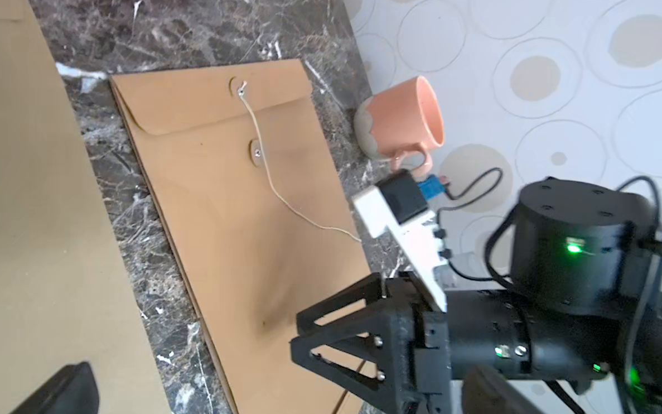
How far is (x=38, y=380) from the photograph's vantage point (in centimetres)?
16.6

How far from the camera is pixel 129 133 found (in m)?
0.228

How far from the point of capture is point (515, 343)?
272 mm

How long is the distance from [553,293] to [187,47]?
11.93 inches

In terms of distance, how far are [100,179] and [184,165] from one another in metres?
0.064

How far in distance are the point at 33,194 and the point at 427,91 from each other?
1.535 feet

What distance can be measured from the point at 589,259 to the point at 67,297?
28.5 centimetres

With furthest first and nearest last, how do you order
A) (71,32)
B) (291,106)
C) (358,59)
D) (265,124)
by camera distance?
(358,59) > (291,106) > (265,124) > (71,32)

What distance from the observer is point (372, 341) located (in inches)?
11.73

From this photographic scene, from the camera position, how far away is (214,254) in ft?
0.893

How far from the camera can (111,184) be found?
0.703 feet

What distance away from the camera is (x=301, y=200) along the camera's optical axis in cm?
38.1

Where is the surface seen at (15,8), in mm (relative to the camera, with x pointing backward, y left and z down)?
(-175, 174, -102)

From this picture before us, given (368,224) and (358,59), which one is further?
(358,59)

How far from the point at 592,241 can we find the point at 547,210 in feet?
0.089

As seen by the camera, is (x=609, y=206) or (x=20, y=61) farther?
(x=609, y=206)

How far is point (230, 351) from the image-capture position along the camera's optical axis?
0.885 feet

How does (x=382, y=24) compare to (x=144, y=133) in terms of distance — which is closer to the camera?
(x=144, y=133)

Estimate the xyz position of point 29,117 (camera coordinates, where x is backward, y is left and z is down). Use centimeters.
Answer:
(-17.2, 15.9, -4.4)

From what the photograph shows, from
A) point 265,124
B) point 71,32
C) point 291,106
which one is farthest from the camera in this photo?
point 291,106

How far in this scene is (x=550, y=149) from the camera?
585 millimetres

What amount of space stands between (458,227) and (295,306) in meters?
0.410

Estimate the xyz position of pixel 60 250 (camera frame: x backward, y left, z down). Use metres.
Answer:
(-0.180, 0.142, 0.022)
